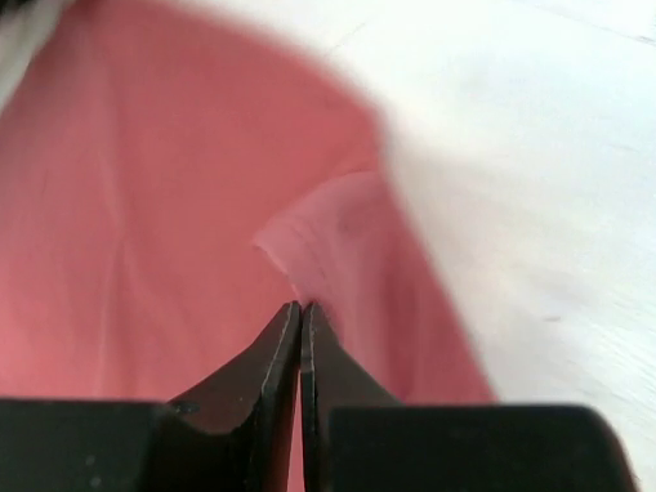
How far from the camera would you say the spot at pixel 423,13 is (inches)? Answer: about 14.5in
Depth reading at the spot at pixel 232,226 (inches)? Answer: about 15.9in
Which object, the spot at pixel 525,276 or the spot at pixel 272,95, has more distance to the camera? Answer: the spot at pixel 272,95
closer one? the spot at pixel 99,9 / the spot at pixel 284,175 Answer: the spot at pixel 284,175
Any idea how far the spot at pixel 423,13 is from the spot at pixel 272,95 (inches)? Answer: about 5.1in
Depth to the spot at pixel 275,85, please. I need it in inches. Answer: about 16.0in
